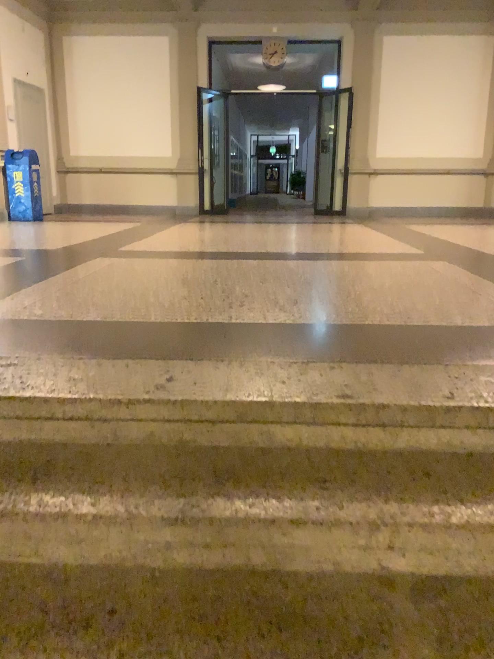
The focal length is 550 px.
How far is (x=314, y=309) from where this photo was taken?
260 centimetres

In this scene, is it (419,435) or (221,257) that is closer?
(419,435)

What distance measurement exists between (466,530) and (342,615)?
352 mm

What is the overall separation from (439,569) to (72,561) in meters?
0.89

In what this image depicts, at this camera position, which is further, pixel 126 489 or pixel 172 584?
pixel 126 489

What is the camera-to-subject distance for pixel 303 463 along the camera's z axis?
5.00ft

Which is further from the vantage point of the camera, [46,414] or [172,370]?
[172,370]

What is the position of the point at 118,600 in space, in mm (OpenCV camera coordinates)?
(-287, 624, 1229)

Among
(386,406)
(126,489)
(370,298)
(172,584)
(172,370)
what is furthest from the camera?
(370,298)

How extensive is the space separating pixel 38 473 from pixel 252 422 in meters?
0.60

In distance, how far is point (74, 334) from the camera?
2152mm

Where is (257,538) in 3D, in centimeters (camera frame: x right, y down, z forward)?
(3, 52, 132)

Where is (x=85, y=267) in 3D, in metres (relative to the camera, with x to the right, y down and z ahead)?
(-1.11, -0.38, 3.78)

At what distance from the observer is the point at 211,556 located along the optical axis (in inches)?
52.6

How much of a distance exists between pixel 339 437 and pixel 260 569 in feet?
1.43

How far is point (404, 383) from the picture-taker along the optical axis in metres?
1.72

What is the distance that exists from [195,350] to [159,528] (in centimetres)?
82

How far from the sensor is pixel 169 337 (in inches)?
85.1

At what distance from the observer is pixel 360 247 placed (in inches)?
180

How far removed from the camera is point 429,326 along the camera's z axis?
92.0 inches

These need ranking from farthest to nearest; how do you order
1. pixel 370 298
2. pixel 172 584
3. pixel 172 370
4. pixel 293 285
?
pixel 293 285, pixel 370 298, pixel 172 370, pixel 172 584

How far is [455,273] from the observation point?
3705 mm

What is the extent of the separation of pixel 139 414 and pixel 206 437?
0.21 m
